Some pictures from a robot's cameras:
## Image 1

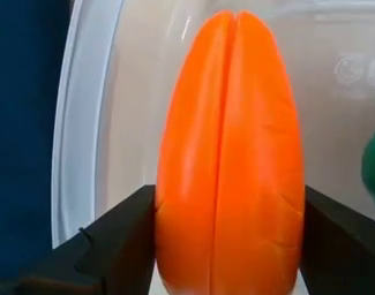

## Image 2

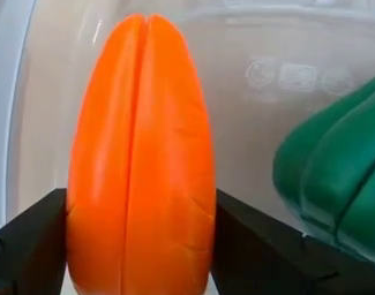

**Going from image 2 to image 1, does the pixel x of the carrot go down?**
no

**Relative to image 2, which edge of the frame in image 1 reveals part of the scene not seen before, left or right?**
left

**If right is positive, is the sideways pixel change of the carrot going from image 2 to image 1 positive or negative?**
positive

